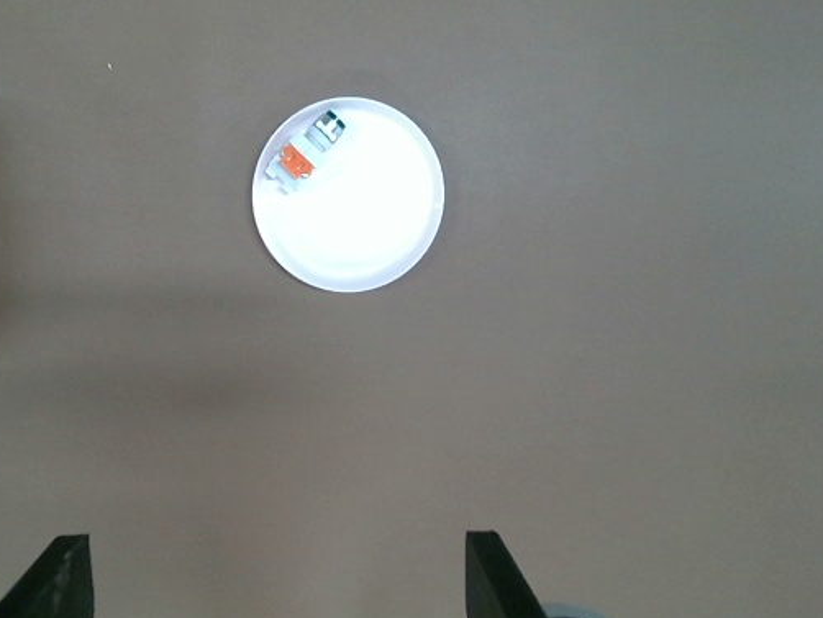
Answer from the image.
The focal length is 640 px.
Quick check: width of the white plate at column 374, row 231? 18.4 centimetres
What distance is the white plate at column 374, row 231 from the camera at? 62.2 centimetres
